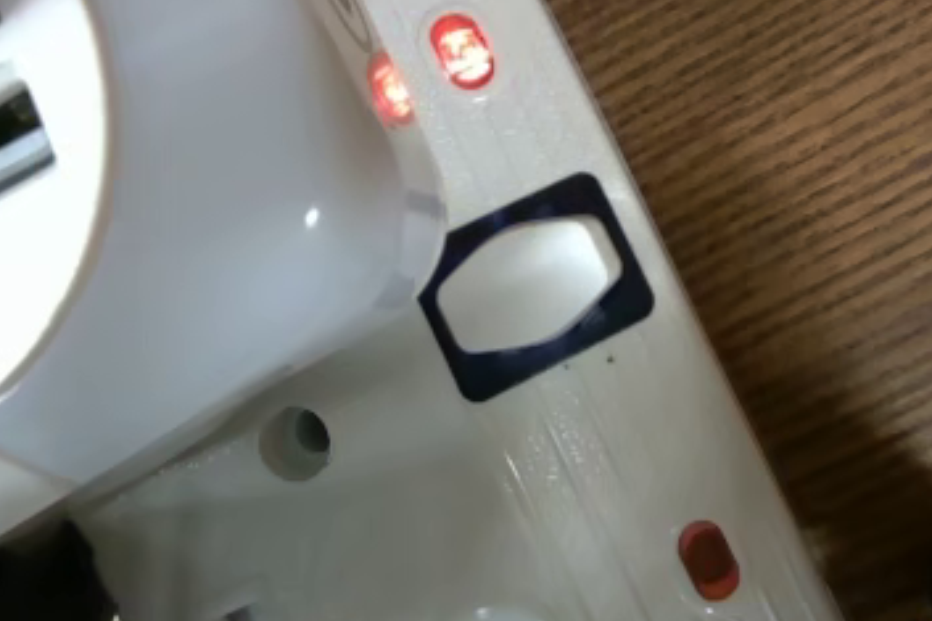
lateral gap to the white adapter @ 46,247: 2.7 centimeters left.
